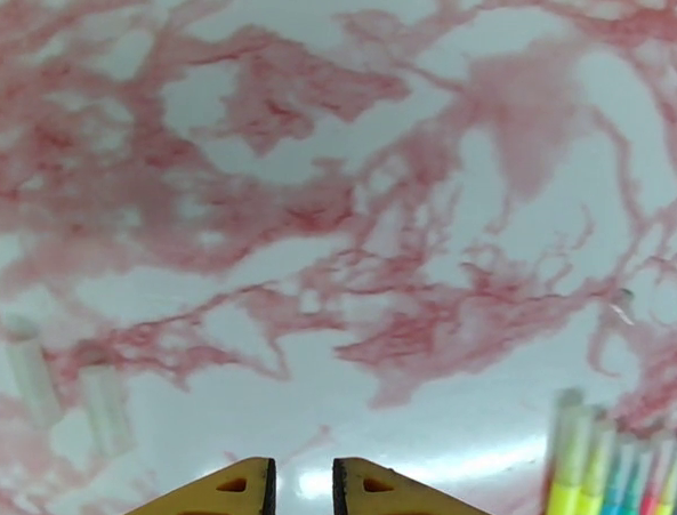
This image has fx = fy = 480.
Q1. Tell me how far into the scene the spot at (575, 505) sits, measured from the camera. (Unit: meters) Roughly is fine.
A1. 0.18 m, roughly.

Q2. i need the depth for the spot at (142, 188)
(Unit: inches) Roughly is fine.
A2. Approximately 6 in.

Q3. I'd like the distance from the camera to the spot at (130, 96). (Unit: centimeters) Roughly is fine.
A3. Estimated at 16 cm.

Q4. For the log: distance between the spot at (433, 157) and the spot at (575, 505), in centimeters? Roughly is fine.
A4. roughly 17 cm

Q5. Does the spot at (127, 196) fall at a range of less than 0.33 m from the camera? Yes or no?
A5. yes

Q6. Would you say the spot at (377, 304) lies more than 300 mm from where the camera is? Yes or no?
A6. no

